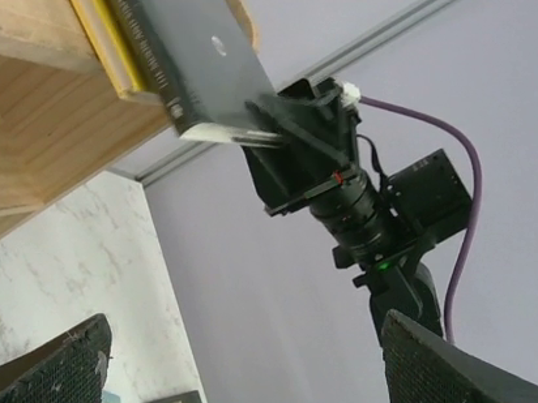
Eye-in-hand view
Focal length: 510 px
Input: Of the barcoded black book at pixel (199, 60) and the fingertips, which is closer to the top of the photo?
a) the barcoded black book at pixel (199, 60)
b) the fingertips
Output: a
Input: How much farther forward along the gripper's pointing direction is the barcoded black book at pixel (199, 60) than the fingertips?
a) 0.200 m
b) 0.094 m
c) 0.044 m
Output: a
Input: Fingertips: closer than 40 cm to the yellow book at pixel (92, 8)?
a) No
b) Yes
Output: b
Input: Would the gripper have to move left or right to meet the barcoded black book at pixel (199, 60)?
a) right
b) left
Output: b
